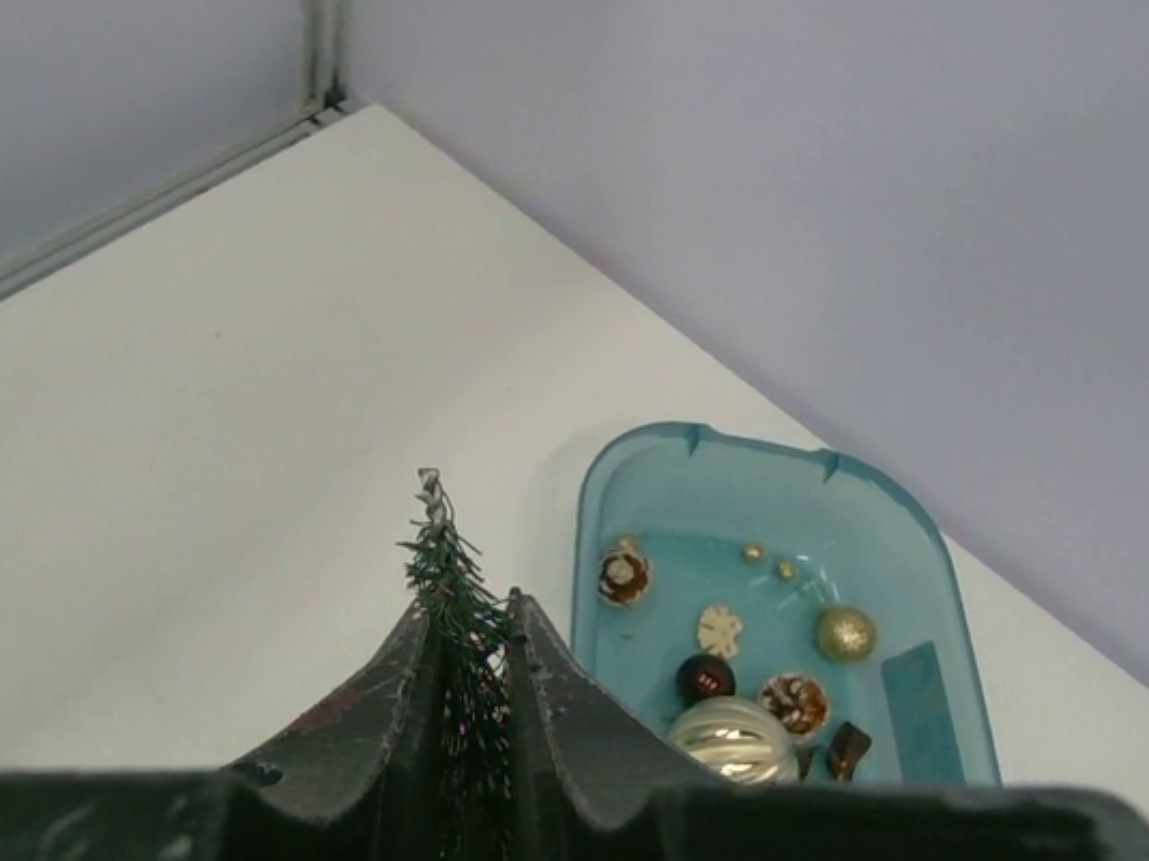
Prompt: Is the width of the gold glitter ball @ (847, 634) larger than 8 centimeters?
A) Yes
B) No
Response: B)

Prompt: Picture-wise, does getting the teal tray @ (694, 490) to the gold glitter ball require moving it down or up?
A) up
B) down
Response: B)

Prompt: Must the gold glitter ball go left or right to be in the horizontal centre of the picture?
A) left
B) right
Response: A)

